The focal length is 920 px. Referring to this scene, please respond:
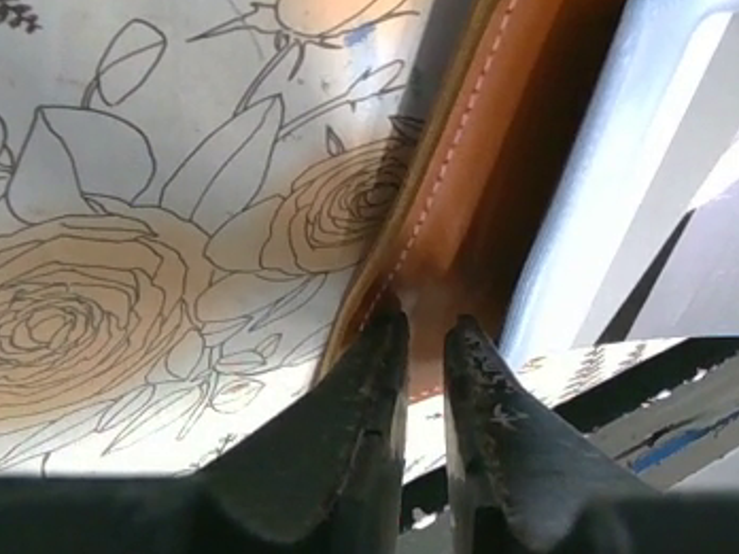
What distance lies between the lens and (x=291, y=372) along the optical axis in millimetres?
153

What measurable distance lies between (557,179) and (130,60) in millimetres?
74

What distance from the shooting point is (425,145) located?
120 millimetres

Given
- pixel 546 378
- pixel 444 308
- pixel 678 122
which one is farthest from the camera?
pixel 546 378

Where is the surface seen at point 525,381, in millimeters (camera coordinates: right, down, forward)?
(36, 23, 208)

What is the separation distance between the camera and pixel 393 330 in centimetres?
13.1

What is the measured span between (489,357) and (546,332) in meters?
0.043

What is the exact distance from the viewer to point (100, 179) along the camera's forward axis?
0.324ft

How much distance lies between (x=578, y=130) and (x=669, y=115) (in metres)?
0.015

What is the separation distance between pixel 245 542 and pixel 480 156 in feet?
0.297

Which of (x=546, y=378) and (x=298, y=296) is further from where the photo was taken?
(x=546, y=378)

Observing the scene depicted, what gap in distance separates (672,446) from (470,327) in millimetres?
237

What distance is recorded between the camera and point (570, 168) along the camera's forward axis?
12.9cm

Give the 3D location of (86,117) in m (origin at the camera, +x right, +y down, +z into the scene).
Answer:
(-0.028, -0.016, 0.091)

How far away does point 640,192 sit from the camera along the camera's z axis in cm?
13.9

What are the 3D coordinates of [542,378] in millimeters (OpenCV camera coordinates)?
(41, 24, 217)

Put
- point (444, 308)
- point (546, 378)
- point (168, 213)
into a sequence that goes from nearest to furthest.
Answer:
point (168, 213) → point (444, 308) → point (546, 378)

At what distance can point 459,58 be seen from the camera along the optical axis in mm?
111

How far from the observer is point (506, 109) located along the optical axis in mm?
120

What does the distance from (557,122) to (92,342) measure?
0.070 metres

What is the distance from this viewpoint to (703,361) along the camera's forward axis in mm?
282

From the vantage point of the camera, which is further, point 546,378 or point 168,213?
point 546,378

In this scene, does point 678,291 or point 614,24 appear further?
point 678,291
